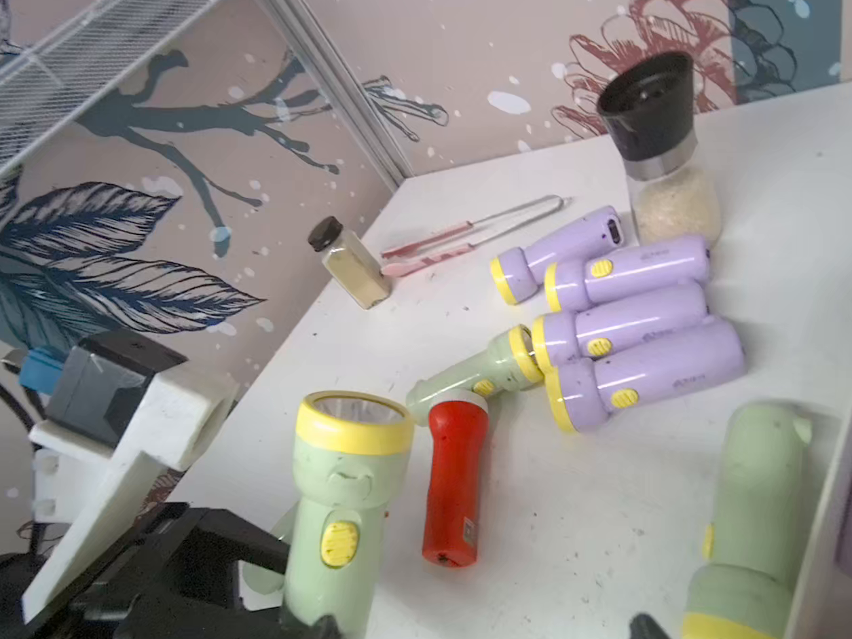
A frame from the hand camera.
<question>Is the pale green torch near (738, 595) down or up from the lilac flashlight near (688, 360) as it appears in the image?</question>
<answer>Down</answer>
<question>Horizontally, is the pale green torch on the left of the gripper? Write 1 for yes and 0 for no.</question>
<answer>0</answer>
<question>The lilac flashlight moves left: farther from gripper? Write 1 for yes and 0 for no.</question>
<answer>0</answer>
